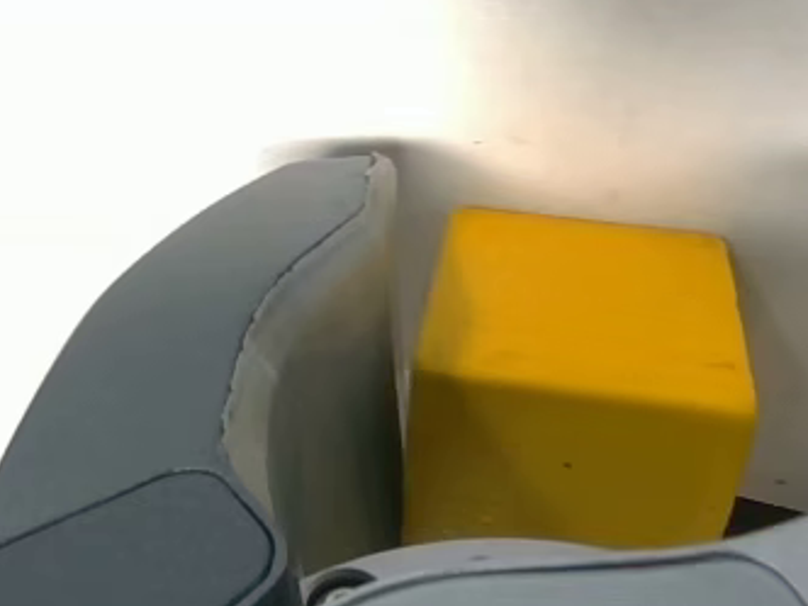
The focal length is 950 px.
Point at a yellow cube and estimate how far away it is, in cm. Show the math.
Location: (582, 376)
Endpoints: (414, 375), (749, 384)
Apparent size = √((749 - 414)² + (384 - 375)²) = 335 px
Actual size ≈ 3.9 cm
Distance from the camera = focal length × actual size / apparent size = 950 × 3.9 / 335 = 11.1 cm
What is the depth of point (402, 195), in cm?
14.5
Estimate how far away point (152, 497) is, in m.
0.074
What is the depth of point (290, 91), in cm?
14.0
